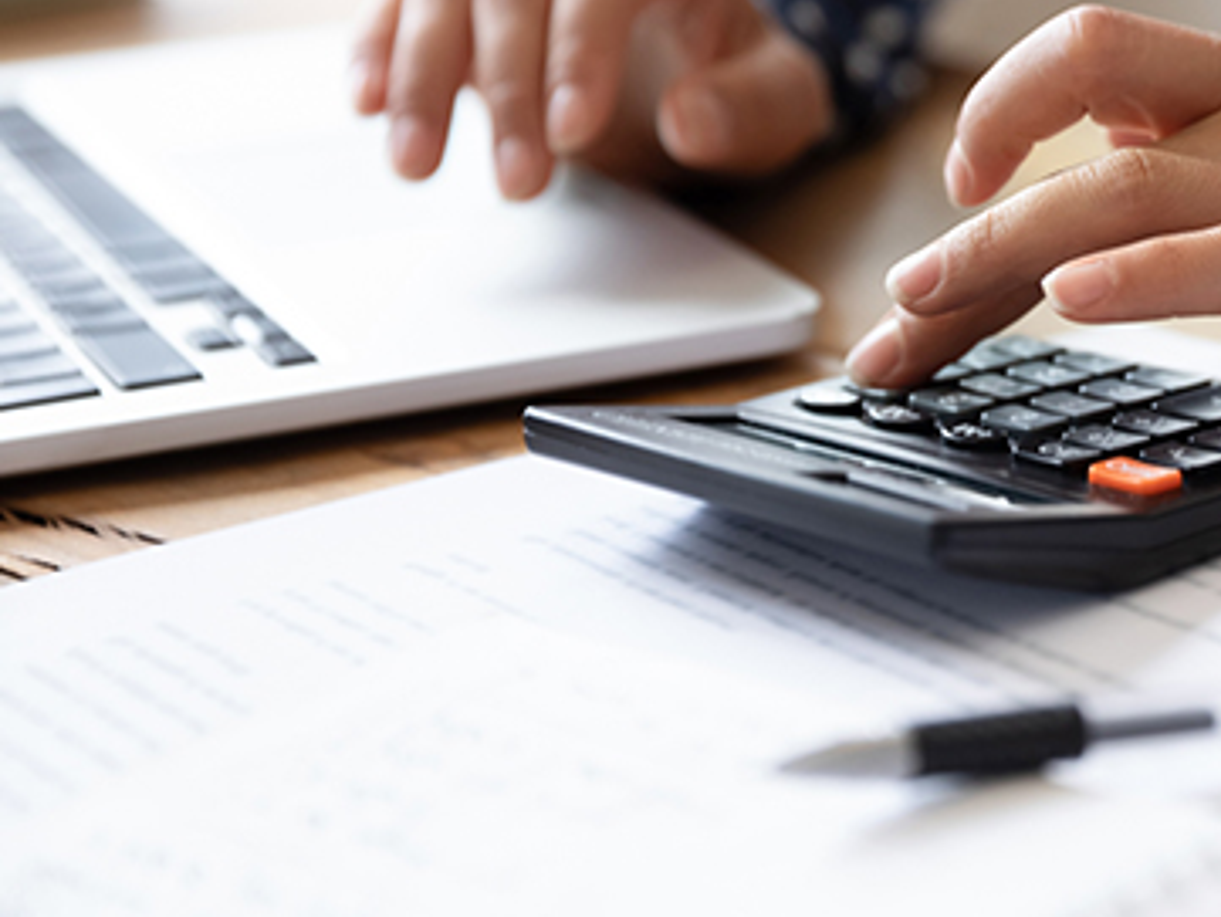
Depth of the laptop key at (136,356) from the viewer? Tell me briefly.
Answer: It's roughly 57.6 cm from the lens.
